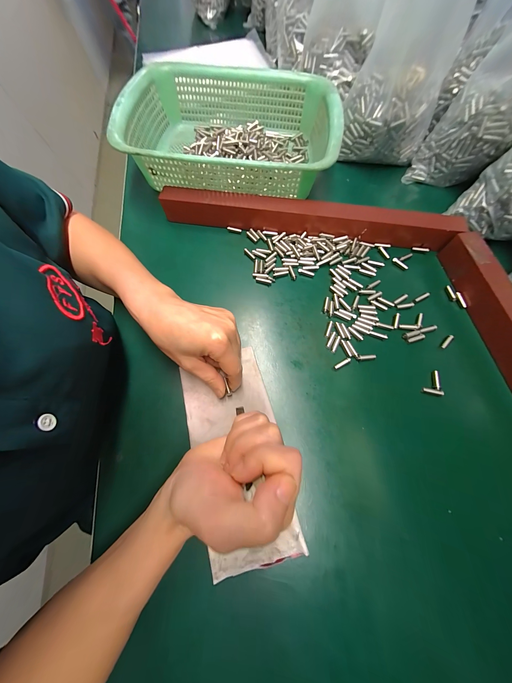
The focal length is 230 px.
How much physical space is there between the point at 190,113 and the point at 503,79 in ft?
1.400

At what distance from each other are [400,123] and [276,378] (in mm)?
384

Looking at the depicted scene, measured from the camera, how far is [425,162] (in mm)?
347

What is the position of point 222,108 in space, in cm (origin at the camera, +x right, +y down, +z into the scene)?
(-5.6, -39.4, 38.3)

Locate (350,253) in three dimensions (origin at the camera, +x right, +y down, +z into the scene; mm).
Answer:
(130, -122, 312)

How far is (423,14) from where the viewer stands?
0.886ft

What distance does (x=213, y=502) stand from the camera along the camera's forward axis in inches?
4.72

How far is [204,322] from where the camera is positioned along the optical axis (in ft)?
0.655

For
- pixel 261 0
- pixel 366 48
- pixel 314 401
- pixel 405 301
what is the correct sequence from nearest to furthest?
pixel 314 401
pixel 405 301
pixel 366 48
pixel 261 0

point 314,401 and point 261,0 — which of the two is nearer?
point 314,401

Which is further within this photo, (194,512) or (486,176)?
(486,176)

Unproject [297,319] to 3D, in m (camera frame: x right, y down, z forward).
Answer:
(0.052, -0.028, 0.283)

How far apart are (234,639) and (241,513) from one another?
15.18 inches

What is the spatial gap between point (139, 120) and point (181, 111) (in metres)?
0.109

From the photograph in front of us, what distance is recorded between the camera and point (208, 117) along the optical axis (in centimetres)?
39.2

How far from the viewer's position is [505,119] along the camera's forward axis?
0.276 metres

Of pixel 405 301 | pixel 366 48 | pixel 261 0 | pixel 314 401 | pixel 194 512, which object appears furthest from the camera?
pixel 261 0

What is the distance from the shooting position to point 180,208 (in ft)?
1.034

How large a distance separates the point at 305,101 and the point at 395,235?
269mm

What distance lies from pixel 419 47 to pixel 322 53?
13.1 cm

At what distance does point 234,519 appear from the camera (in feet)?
0.361

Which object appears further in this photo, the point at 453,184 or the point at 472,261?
the point at 453,184

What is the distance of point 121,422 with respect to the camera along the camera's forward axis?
239 mm
